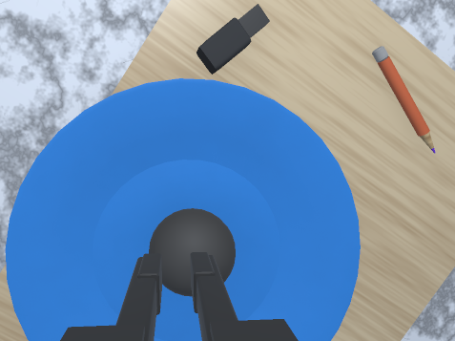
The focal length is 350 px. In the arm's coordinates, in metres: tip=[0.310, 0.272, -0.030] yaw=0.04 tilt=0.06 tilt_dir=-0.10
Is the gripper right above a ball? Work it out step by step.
Ball: pixel (189, 239)
Going straight down, the gripper lands at: (171, 244)
Error right in the image: about 0.010 m
Error up in the image: about 0.003 m
Image right, in the arm's axes = (cos(yaw), sin(yaw)) = (cos(0.04), sin(0.04)) = (0.999, 0.040)
Image up, in the arm's axes = (-sin(yaw), cos(yaw)) = (-0.040, 0.999)
Move = error right * image right + error up * image up = 0.010 * (0.999, 0.040) + 0.003 * (-0.040, 0.999) = (0.010, 0.003) m
Target = tip + move = (0.310, 0.272) + (0.010, 0.003) = (0.320, 0.275) m
Length of the move = sqrt(0.010^2 + 0.003^2) = 0.010 m
Lined up (within 0.02 m)? 0.010 < 0.02, so yes
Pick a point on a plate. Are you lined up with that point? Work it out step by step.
Plate: pixel (167, 170)
Going straight down, the gripper lands at: (171, 244)
Error right in the image: about 0.001 m
Error up in the image: about 0.040 m
Image right, in the arm's axes = (cos(yaw), sin(yaw)) = (cos(0.04), sin(0.04)) = (0.999, 0.040)
Image up, in the arm's axes = (-sin(yaw), cos(yaw)) = (-0.040, 0.999)
Move = error right * image right + error up * image up = 0.001 * (0.999, 0.040) + 0.040 * (-0.040, 0.999) = (-0.001, 0.040) m
Target = tip + move = (0.310, 0.272) + (-0.001, 0.040) = (0.309, 0.312) m
Length of the move = sqrt((-0.001)^2 + 0.040^2) = 0.040 m
Lined up (within 0.02 m)? 0.040 >= 0.02, so no
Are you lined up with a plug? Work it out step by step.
Plug: pixel (231, 39)
Going straight down, the gripper lands at: (171, 244)
Error right in the image: about 0.043 m
Error up in the image: about 0.124 m
Image right, in the arm's axes = (cos(yaw), sin(yaw)) = (cos(0.04), sin(0.04)) = (0.999, 0.040)
Image up, in the arm's axes = (-sin(yaw), cos(yaw)) = (-0.040, 0.999)
Move = error right * image right + error up * image up = 0.043 * (0.999, 0.040) + 0.124 * (-0.040, 0.999) = (0.038, 0.126) m
Target = tip + move = (0.310, 0.272) + (0.038, 0.126) = (0.348, 0.398) m
Length of the move = sqrt(0.038^2 + 0.126^2) = 0.132 m
Lined up (within 0.02 m)? 0.132 >= 0.02, so no
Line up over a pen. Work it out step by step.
Pen: pixel (403, 95)
Going straight down, the gripper lands at: (171, 244)
Error right in the image: about 0.173 m
Error up in the image: about 0.090 m
Image right, in the arm's axes = (cos(yaw), sin(yaw)) = (cos(0.04), sin(0.04)) = (0.999, 0.040)
Image up, in the arm's axes = (-sin(yaw), cos(yaw)) = (-0.040, 0.999)
Move = error right * image right + error up * image up = 0.173 * (0.999, 0.040) + 0.090 * (-0.040, 0.999) = (0.169, 0.097) m
Target = tip + move = (0.310, 0.272) + (0.169, 0.097) = (0.479, 0.369) m
Length of the move = sqrt(0.169^2 + 0.097^2) = 0.195 m
Lined up before the move (within 0.02 m)? 0.195 >= 0.02, so no
